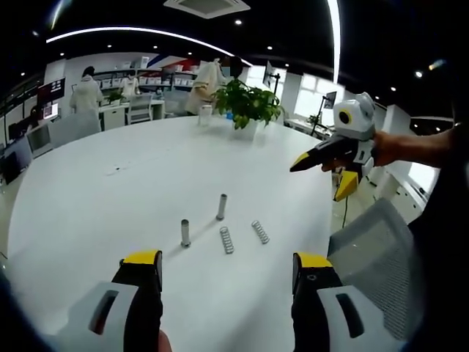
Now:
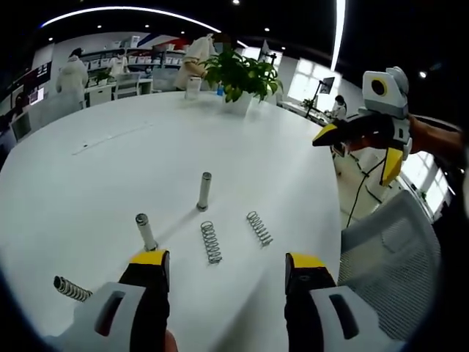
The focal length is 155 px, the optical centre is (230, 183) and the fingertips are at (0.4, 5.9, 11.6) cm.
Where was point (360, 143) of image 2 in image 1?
[332, 164]
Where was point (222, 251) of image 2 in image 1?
[234, 247]
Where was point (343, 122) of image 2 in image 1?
[315, 150]
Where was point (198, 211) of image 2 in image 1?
[217, 221]
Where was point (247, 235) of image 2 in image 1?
[252, 237]
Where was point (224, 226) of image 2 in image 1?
[236, 231]
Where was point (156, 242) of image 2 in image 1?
[189, 240]
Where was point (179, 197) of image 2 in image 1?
[200, 211]
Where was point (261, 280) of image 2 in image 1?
[262, 277]
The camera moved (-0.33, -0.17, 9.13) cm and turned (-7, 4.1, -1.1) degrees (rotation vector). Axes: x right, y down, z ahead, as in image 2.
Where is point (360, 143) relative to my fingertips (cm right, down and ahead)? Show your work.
Same point in image 1: (332, 164)
Lens distortion: too large to triangulate
Depth ≈ 17.4 cm
Right of the camera ≈ 20.5 cm
Down from the camera ≈ -6.3 cm
From the fingertips = (right, down, depth) − fingertips = (20.5, -6.3, 17.4) − (0.4, 5.9, 11.6) = (20.1, -12.2, 5.8) cm
Between the fingers? no
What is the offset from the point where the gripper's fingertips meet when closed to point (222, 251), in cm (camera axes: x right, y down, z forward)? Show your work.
Same point in image 1: (234, 247)
Lens distortion: small
With the camera's turn undone = (234, 247) rotated by (7, -4.1, 1.1) degrees = (222, 226)
Parallax in y = 226 − 251 = -25 px
Pixels from centre = 226 − 183 = 43 px
Depth = (focal length × move down − pixels from centre × move ahead) ÷ parallax = (155 × (-0.17) − 43 × 9.13) ÷ (-25) = (-26.35 − 392.59) ÷ (-25) = -418.94 ÷ (-25) = 16.8 cm
Right of the camera ≈ -0.9 cm
Down from the camera ≈ 7.9 cm
From the fingertips = (right, down, depth) − fingertips = (-0.9, 7.9, 16.8) − (0.4, 5.9, 11.6) = (-1.3, 2.0, 5.2) cm
Between the fingers? no
